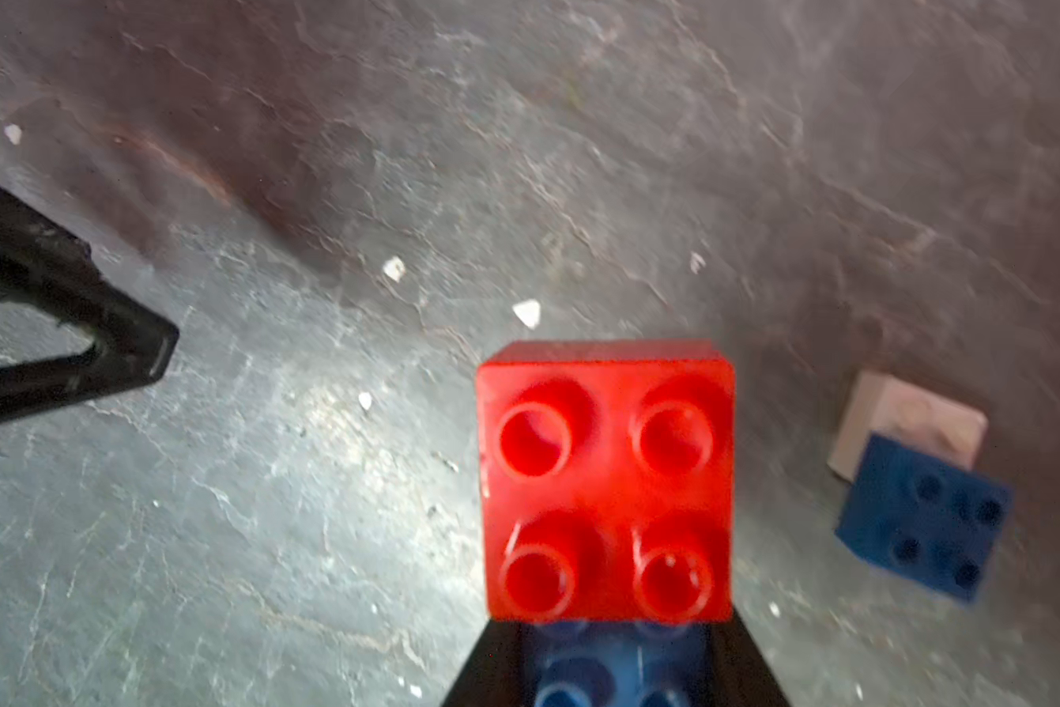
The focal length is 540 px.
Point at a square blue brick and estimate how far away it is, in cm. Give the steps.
Location: (923, 513)
Edge pixels: (898, 574), (945, 463)
Size in pixels = √((945 − 898)² + (574 − 463)²) = 121 px
True size ≈ 3.0 cm
Depth = focal length × true size ÷ size in pixels = 540 × 3.0 ÷ 121 = 13.4 cm
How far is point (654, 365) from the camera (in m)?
0.065
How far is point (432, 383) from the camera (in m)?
0.185
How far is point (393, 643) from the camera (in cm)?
18.6
